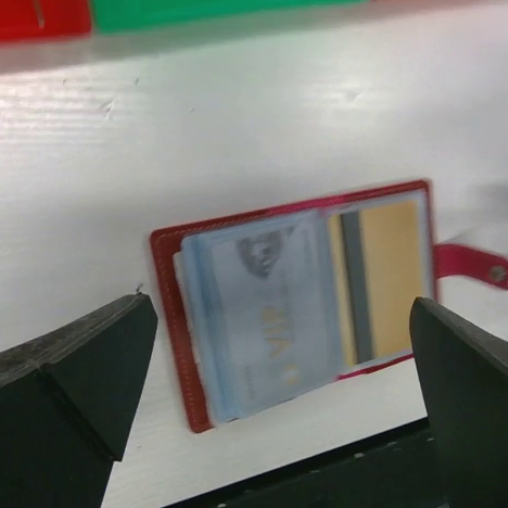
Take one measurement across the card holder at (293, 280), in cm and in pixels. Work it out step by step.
True span ≈ 10.1 cm
Edges: (318, 199), (356, 375)
Span in the image = √((356 − 318)² + (375 − 199)²) = 180 px
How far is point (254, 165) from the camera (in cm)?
22.7
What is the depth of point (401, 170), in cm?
26.4
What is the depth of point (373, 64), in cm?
24.6
